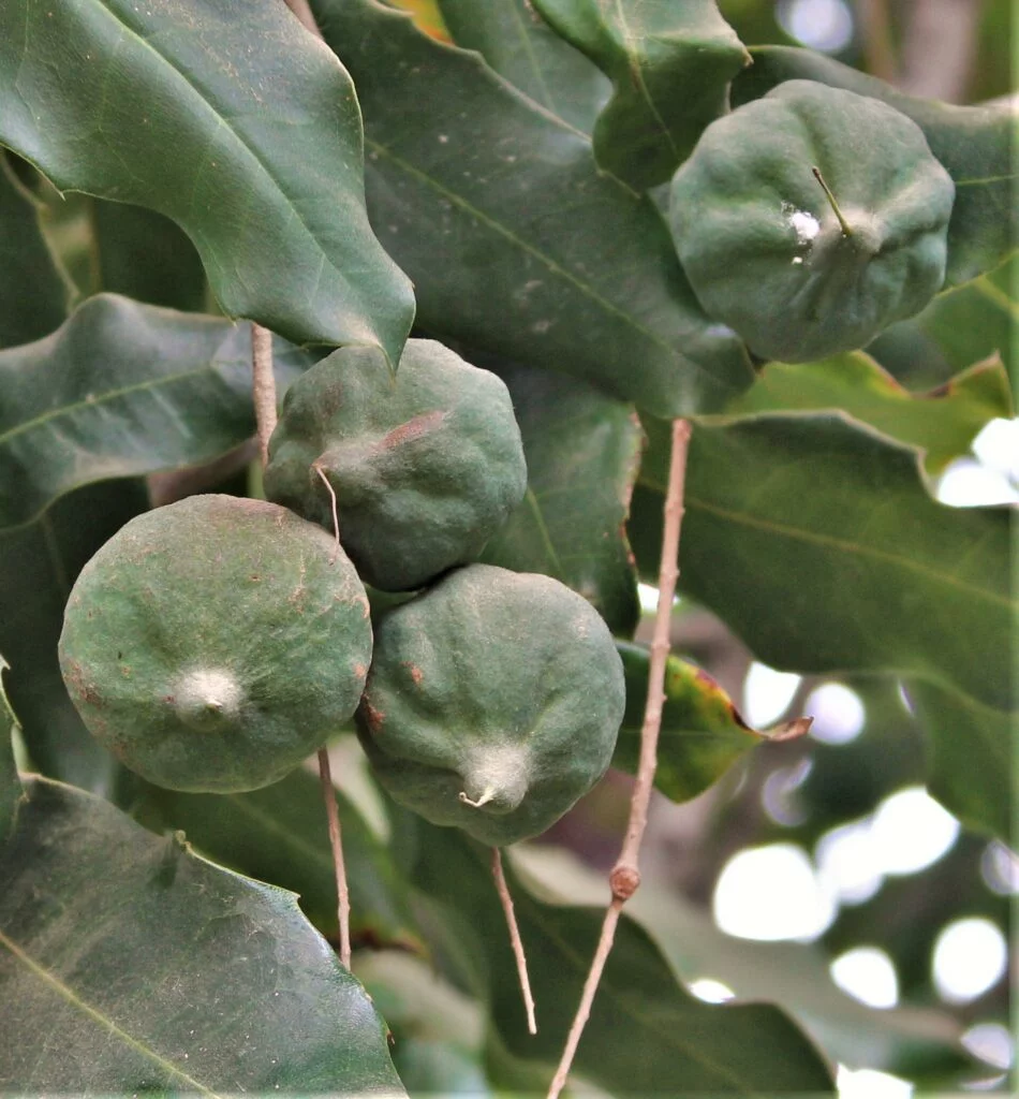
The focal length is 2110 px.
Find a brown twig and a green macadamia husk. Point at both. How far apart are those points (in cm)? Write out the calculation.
Brown twig: at (326, 775), depth ≈ 22.7 cm
Green macadamia husk: at (216, 643), depth ≈ 20.9 cm
Difference in the image plane ≈ 1.8 cm
Depth difference = 22.7 - 20.9 = 1.8 cm
Distance = √(difference in the image plane² + depth difference²) = √(1.8² + 1.8²) = 2.5 cm
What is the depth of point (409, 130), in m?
0.268
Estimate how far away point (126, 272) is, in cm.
29.8
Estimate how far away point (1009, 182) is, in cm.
26.3
